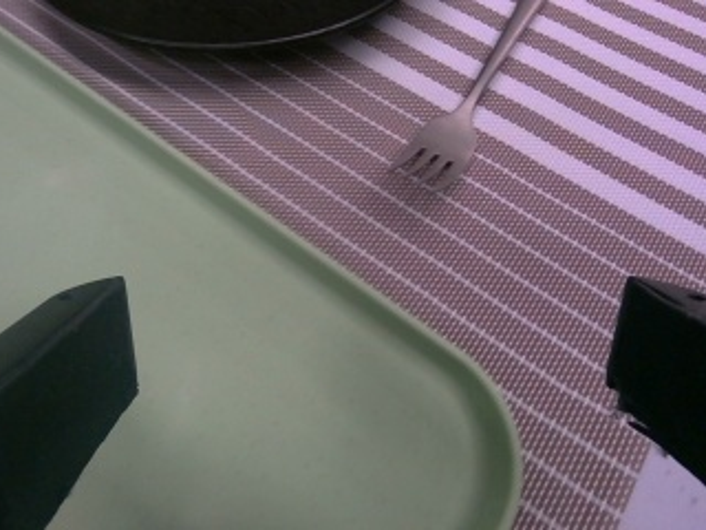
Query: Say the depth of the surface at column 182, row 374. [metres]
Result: 0.145m.
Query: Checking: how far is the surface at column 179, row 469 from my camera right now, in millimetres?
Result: 134mm.
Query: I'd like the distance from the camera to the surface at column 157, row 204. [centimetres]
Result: 16.9cm.
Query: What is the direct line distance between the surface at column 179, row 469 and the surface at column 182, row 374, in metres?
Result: 0.027m.
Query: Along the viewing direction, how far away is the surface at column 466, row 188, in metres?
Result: 0.185m.
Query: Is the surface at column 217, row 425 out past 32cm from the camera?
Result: Nope.
